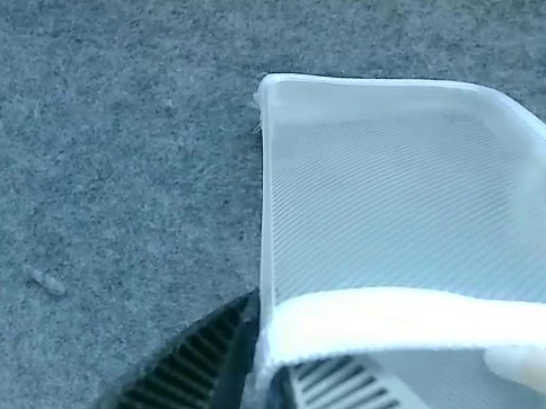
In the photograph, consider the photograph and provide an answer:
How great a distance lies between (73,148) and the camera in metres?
0.31

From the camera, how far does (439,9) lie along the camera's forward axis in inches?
11.16

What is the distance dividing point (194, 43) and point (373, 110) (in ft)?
0.38

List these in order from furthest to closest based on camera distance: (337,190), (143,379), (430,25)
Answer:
(430,25), (337,190), (143,379)

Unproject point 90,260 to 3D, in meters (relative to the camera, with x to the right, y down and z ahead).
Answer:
(-0.104, 0.032, 0.291)

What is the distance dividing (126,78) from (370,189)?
0.17 m

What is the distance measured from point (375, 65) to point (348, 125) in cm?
4.3

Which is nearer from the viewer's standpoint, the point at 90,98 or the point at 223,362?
the point at 223,362

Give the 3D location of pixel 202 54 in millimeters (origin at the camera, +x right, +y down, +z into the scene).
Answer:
(-41, -87, 303)

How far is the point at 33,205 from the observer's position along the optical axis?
0.996 ft

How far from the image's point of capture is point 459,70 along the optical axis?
0.903 feet

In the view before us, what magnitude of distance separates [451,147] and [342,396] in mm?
187

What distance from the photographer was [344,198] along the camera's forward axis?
22.7cm

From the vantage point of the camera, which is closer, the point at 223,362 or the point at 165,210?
the point at 223,362

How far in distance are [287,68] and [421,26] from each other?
7.6cm

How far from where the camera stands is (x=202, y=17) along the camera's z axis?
1.007ft

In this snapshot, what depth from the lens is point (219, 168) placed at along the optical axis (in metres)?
0.29

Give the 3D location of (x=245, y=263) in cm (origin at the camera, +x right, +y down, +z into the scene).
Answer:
(-1.5, 3.2, 27.6)

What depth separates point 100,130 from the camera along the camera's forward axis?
305 mm

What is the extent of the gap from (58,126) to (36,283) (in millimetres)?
94

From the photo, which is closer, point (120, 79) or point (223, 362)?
point (223, 362)

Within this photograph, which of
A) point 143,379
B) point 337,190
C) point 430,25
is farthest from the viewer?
point 430,25

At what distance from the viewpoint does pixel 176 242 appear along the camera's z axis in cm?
28.4
